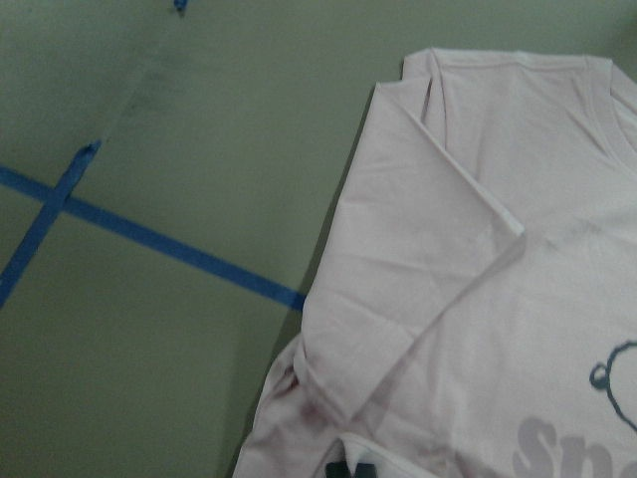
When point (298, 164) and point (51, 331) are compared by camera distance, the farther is point (298, 164).
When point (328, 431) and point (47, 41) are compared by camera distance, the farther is point (47, 41).
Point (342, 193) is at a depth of 30 centimeters.
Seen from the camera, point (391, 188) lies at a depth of 31 centimeters.
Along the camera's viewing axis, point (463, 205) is 31 centimeters out.
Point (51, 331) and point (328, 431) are 16 centimeters apart.
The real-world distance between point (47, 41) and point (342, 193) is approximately 22 centimeters.
